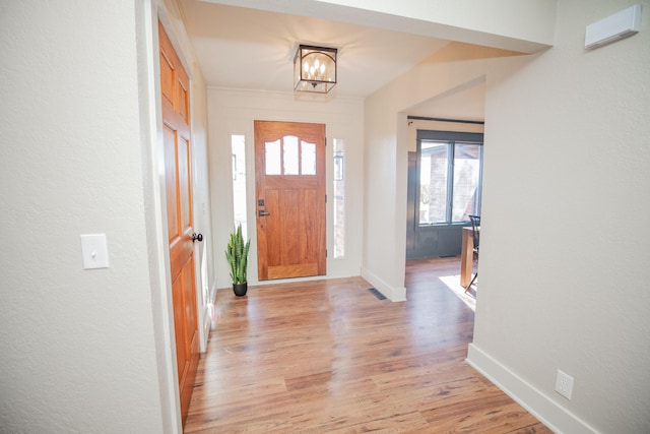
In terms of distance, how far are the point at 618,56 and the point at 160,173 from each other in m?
2.01

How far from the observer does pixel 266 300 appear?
338 centimetres

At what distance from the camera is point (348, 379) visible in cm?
204

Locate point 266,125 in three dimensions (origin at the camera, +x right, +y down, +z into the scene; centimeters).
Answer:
(-71, -112, 369)

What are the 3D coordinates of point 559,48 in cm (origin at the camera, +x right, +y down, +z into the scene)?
(121, -87, 156)

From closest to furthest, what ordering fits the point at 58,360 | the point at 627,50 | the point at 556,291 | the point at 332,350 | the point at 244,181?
the point at 58,360
the point at 627,50
the point at 556,291
the point at 332,350
the point at 244,181

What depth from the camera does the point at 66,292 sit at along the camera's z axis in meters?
1.01

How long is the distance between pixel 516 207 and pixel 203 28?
2.41m

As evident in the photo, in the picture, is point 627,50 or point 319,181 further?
point 319,181

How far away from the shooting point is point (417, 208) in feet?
16.9

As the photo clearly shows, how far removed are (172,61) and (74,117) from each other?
2.90ft

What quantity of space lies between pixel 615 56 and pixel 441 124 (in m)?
3.85

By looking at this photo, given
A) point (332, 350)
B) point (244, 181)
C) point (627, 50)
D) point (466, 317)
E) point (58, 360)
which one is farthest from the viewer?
point (244, 181)

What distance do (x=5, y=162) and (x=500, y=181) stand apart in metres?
2.36

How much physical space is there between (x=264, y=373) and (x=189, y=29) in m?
2.47

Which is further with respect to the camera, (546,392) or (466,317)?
(466,317)

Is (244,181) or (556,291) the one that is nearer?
(556,291)

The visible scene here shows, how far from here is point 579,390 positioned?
4.98 ft

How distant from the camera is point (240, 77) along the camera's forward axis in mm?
3156

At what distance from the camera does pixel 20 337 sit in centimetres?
100

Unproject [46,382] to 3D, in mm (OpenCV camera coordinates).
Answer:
(-949, 564, 1028)

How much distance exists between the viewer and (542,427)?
1646 mm

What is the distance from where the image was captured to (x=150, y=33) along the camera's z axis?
113 cm
